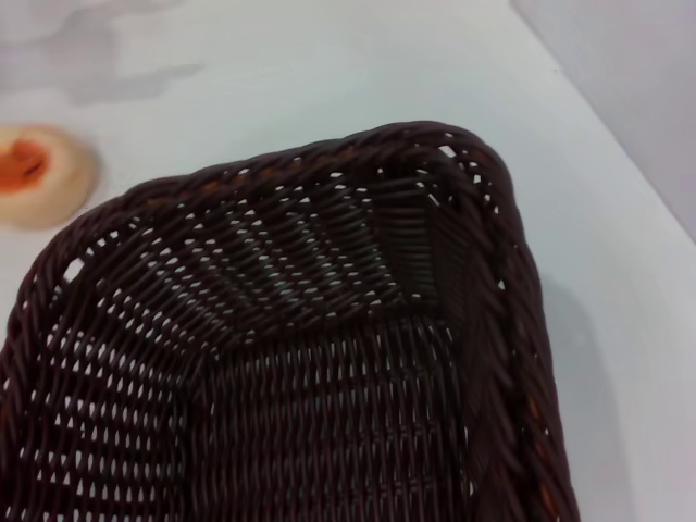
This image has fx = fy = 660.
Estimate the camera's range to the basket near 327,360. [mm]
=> 372
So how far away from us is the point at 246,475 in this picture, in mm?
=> 346
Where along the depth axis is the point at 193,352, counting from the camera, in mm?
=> 379
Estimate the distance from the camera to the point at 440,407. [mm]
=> 352
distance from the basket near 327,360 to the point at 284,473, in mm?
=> 65
